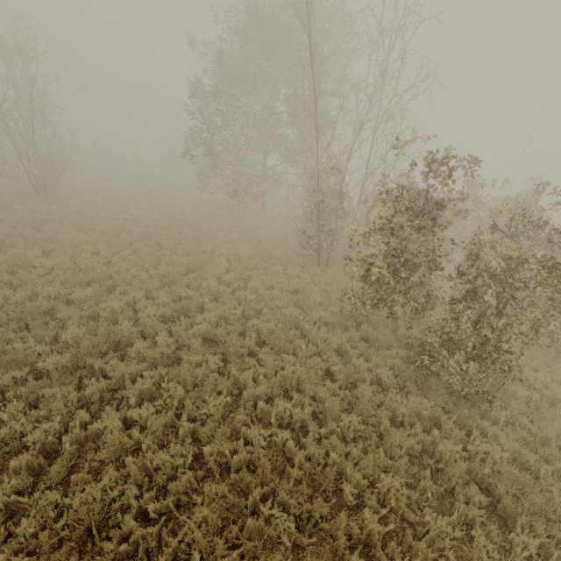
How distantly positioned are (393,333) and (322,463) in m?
5.50

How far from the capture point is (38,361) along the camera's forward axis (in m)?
6.11

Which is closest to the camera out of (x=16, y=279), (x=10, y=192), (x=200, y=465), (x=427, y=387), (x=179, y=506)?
(x=179, y=506)

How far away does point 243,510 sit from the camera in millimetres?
4055

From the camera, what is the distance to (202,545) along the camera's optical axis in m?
3.59

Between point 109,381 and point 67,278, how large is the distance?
234 inches

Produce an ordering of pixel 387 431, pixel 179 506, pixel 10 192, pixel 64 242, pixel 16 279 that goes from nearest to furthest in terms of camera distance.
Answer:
pixel 179 506, pixel 387 431, pixel 16 279, pixel 64 242, pixel 10 192

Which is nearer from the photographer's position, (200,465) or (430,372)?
(200,465)

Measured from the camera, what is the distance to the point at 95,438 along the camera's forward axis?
197 inches

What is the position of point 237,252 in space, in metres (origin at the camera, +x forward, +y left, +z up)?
(13.68, 2.07, 1.35)

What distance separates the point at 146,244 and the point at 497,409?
13.9 meters

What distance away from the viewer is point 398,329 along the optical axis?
9352mm

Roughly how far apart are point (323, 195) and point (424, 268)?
651cm

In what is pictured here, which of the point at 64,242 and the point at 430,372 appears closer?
the point at 430,372

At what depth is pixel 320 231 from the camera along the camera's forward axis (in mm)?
13023

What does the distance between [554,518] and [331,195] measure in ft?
35.8

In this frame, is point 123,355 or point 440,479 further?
point 123,355

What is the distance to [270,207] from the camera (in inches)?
944

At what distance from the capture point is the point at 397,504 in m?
4.38

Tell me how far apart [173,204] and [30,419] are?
738 inches

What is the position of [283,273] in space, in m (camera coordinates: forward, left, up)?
(12.44, -0.14, 0.33)
